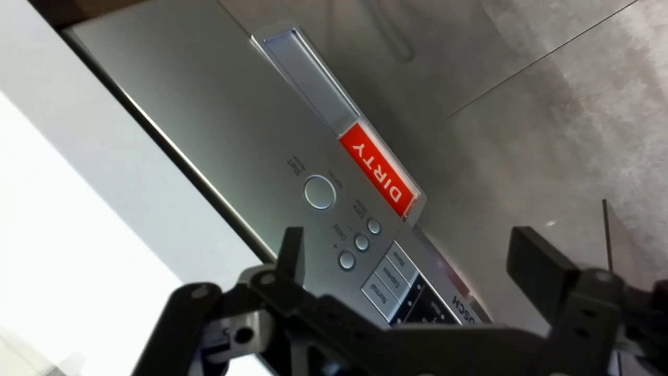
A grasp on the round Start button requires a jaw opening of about 0.9 inches.
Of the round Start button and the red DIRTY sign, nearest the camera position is the round Start button.
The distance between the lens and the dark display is 10.0 inches.
